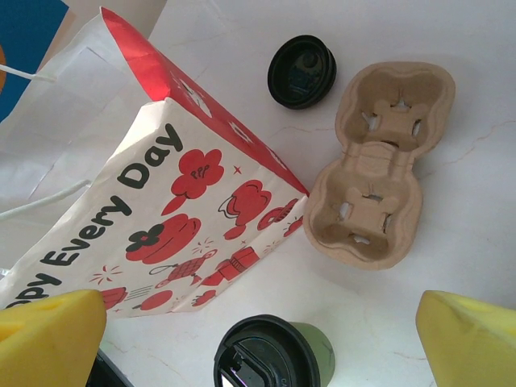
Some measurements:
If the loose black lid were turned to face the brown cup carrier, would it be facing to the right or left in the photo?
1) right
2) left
1
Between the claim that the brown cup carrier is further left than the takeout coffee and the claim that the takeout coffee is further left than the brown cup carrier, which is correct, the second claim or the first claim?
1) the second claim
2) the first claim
1
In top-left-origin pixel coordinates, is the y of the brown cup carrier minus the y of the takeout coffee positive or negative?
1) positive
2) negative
2
